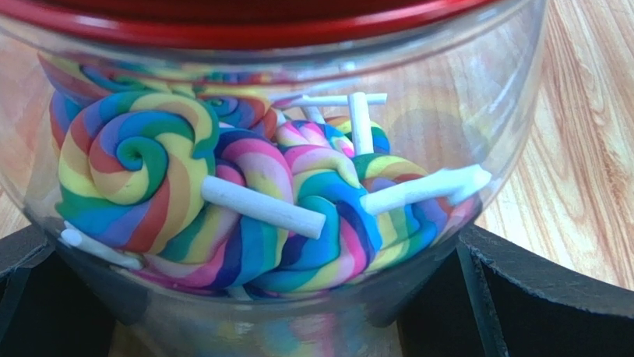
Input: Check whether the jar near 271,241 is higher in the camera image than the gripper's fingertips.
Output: no
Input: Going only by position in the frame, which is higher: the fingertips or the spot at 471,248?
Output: the fingertips
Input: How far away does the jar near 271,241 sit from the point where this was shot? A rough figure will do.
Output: approximately 7 centimeters
